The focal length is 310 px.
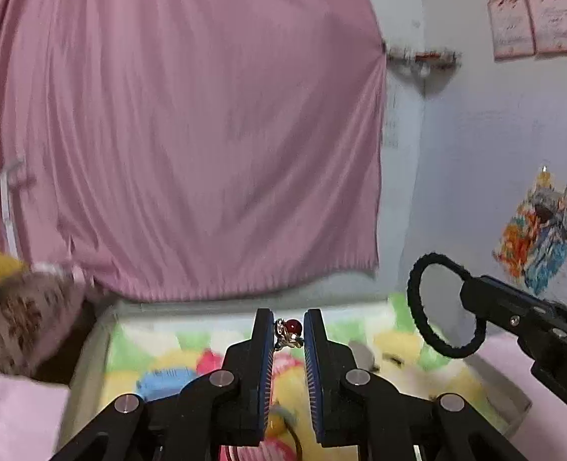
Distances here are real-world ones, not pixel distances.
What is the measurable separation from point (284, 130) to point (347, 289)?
0.753 m

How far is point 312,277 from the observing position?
1.281m

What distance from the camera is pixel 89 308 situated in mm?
999

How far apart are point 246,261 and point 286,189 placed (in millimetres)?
315

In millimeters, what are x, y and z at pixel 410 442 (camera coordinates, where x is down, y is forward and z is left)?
(45, 50, -27)

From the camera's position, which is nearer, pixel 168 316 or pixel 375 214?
pixel 168 316

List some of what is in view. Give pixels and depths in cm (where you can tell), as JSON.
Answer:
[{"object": "pink curtain", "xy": [152, 102], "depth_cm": 94.2}, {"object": "red bead", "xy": [293, 326]}, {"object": "yellow bead", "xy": [274, 425]}, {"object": "colourful poster", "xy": [538, 233], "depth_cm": 70.7}]

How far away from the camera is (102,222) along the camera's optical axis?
101.0cm

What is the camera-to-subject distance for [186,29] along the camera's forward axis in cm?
87.7

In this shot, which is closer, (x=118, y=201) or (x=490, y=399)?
(x=490, y=399)

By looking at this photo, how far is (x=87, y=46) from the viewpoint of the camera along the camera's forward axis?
80.0 centimetres

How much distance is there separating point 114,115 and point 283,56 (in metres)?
0.636

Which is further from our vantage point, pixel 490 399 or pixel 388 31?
pixel 388 31

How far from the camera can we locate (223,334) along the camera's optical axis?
12.50 inches

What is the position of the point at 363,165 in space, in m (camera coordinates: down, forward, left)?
(-0.262, 1.192, -0.320)

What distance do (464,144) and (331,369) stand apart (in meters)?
1.218

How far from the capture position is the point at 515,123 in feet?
2.515

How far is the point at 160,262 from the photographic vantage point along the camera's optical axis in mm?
1104
